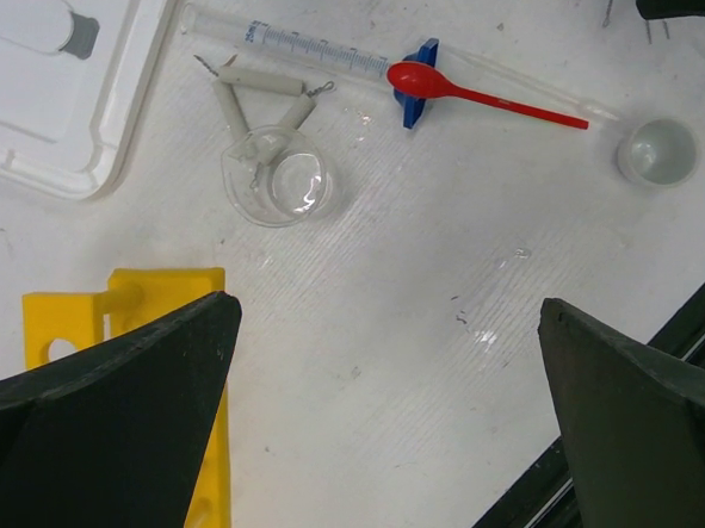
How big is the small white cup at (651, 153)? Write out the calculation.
Real span ≈ 4.8 cm
Edge pixels: (617, 153), (698, 153)
Span in pixels = 698 - 617 = 81 px
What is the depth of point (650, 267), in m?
0.36
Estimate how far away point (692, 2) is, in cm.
23.3
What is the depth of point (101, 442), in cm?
8.4
